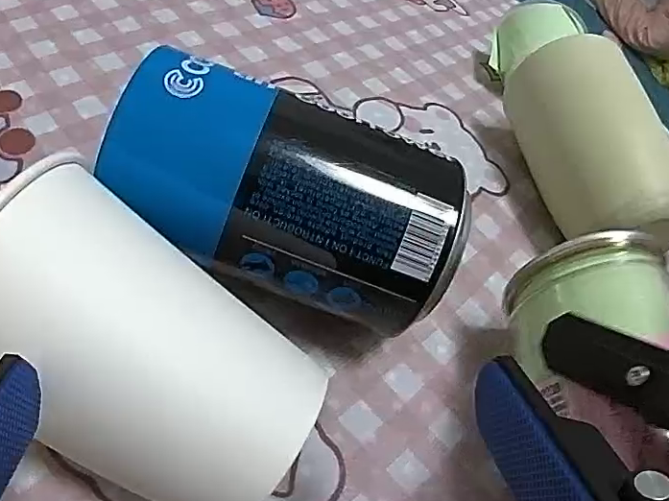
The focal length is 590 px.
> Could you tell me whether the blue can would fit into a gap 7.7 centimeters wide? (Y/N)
Y.
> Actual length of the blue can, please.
Somewhere around 10.6 centimeters.
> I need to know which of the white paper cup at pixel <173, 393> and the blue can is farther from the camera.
The blue can sits farther back.
